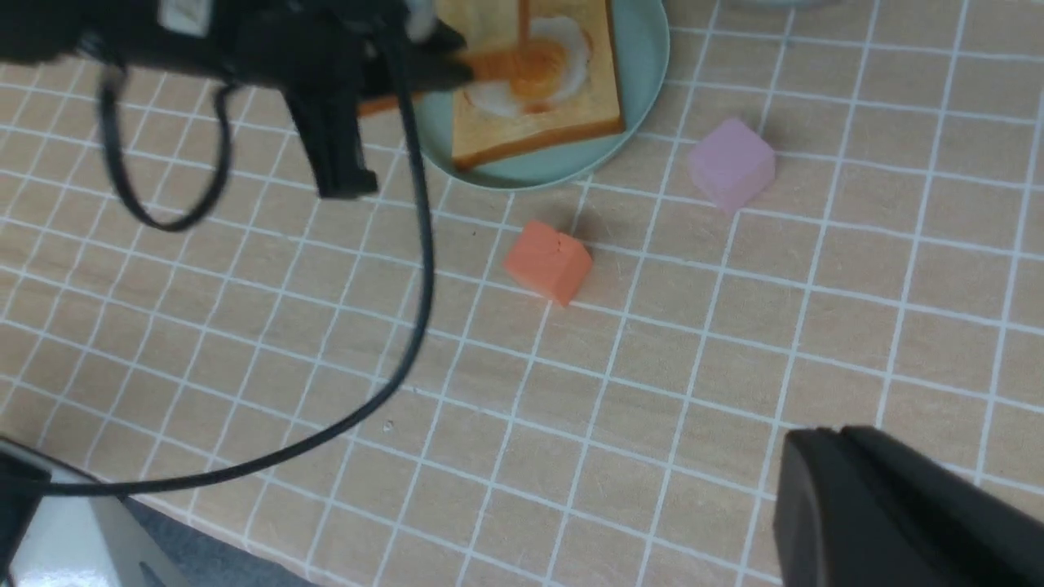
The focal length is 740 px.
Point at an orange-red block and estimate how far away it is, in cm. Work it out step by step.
Position in the image: (549, 261)
Edges: (515, 243), (583, 281)
Apparent span = √((583 - 515)² + (281 - 243)²) = 78 px
Actual span ≈ 4.8 cm
Depth = focal length · actual span / apparent span = 740 · 4.8 / 78 = 45.5 cm
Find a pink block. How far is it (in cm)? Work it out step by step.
Position in the image: (730, 163)
Edges: (702, 191), (762, 138)
Apparent span = √((762 - 702)² + (191 - 138)²) = 80 px
Actual span ≈ 4.4 cm
Depth = focal length · actual span / apparent span = 740 · 4.4 / 80 = 40.7 cm
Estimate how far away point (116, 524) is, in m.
0.524
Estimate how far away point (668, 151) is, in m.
0.467
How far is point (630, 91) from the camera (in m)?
0.482
